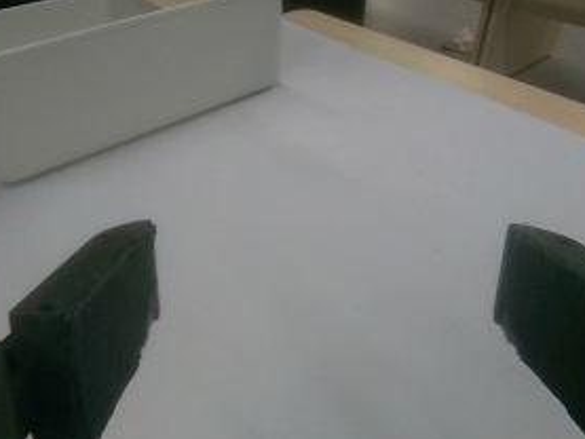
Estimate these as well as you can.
the spot at pixel x=58, y=260 to the spot at pixel x=112, y=336 depth separation (m): 0.197
proximity winner the spot at pixel x=134, y=89 vs the spot at pixel x=341, y=283: spot at pixel x=341, y=283
sensor-to-spot at pixel x=457, y=304 distance (m): 0.244
the spot at pixel x=108, y=60 distance to camera (m): 0.320
real distance the spot at pixel x=58, y=260 to the spot at pixel x=286, y=182 (m): 0.155
